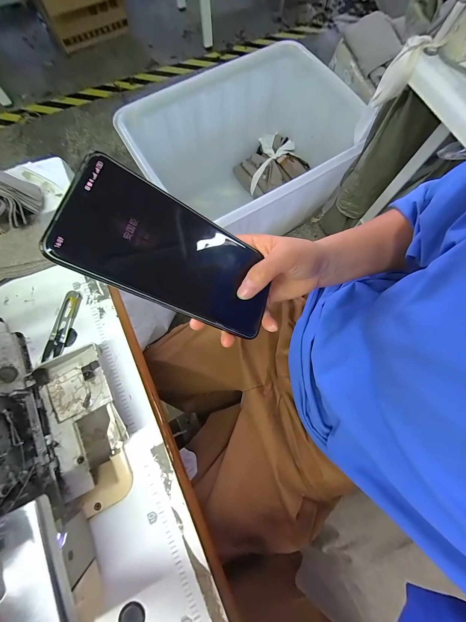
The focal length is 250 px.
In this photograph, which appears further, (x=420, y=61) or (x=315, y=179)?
(x=315, y=179)

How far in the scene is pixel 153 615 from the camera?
25.0cm

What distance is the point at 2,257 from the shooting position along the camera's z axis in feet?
1.073

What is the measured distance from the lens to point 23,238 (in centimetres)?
34.0

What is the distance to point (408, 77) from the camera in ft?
1.675

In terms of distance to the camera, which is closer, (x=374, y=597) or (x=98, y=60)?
(x=374, y=597)

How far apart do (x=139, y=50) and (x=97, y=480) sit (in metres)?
2.150

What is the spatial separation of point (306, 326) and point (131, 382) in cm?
26.3

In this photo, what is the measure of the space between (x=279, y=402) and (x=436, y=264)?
33.4 centimetres

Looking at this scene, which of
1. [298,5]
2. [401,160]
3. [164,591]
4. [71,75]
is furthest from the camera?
[298,5]

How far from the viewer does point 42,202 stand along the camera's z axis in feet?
1.198

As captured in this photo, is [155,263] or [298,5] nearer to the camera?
[155,263]

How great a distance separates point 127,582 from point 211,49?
230.5 cm

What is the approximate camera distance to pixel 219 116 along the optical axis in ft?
3.282

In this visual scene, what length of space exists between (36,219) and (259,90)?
0.963 metres

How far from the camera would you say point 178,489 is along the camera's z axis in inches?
11.22

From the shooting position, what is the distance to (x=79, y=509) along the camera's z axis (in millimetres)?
266

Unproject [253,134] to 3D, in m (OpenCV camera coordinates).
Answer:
(0.091, -0.799, 1.127)

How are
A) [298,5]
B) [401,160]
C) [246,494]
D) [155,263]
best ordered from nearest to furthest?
[155,263] < [246,494] < [401,160] < [298,5]

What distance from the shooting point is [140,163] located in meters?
0.767

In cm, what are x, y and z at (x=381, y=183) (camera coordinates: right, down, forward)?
(49.4, -42.5, 82.9)

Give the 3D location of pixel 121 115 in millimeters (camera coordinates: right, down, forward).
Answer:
(-356, -625, 797)

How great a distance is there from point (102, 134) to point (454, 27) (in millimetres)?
1566
